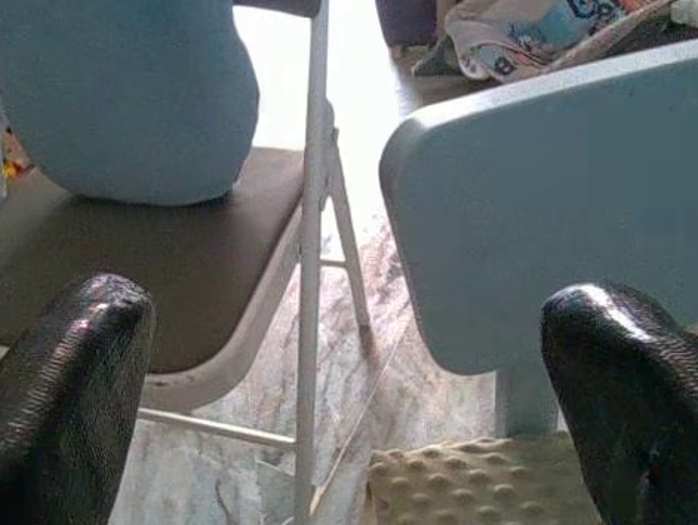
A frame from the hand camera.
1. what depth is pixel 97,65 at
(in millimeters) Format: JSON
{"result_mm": 571}
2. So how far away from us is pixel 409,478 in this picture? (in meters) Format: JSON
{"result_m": 0.423}
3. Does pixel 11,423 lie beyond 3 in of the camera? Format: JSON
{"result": false}
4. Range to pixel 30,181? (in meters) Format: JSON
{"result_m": 0.712}
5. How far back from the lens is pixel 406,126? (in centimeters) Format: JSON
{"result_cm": 32.9}
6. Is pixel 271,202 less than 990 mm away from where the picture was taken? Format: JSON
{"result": true}
